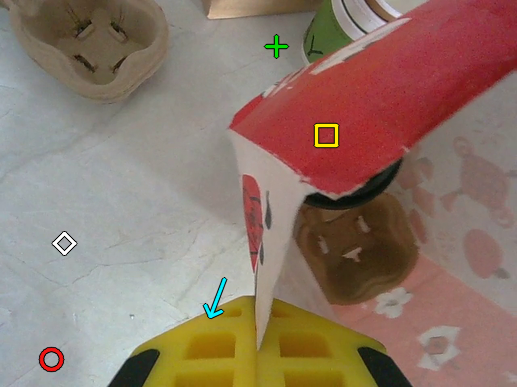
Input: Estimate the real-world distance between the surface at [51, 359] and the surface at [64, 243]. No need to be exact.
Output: 11 cm
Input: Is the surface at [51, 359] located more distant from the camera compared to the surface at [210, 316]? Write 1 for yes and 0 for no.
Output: 1
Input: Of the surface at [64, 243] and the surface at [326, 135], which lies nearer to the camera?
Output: the surface at [326, 135]
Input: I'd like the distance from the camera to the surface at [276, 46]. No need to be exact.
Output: 37 cm
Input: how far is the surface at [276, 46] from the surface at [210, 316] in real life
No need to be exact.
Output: 35 cm
